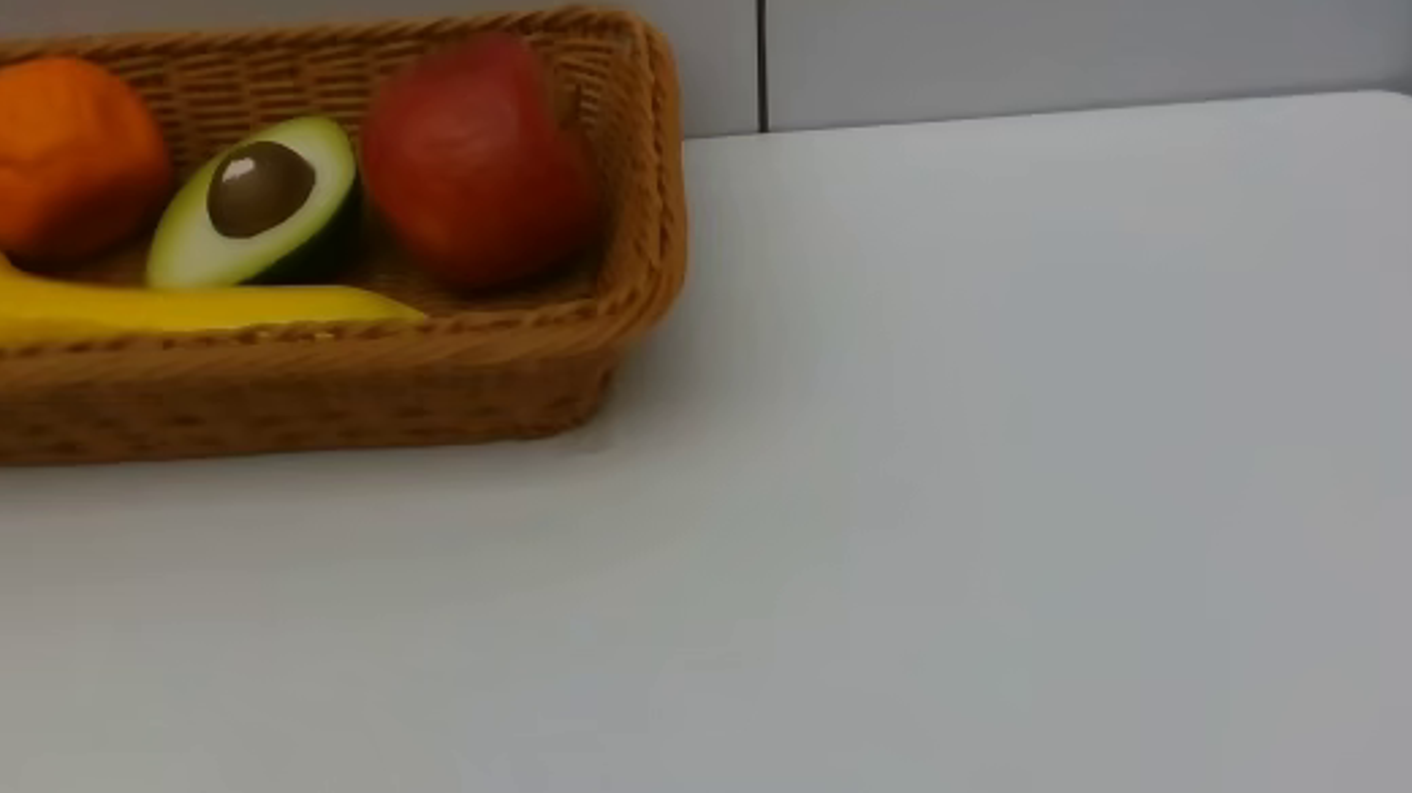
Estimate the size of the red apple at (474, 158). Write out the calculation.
Actual span: about 7.6 cm
Edges: (431, 58), (524, 275)
Span in pixels = sqrt((524 - 431)^2 + (275 - 58)^2) = 236 px
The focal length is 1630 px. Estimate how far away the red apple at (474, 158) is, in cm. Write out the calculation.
Depth = focal length * actual span / span in pixels = 1630 * 7.6 / 236 = 52.5 cm
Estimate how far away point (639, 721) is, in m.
0.46
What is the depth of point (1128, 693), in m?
0.46
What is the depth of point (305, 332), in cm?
48.3
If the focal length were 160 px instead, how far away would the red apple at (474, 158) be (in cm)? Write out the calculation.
Depth = focal length * actual span / span in pixels = 160 * 7.6 / 236 = 5.2 cm
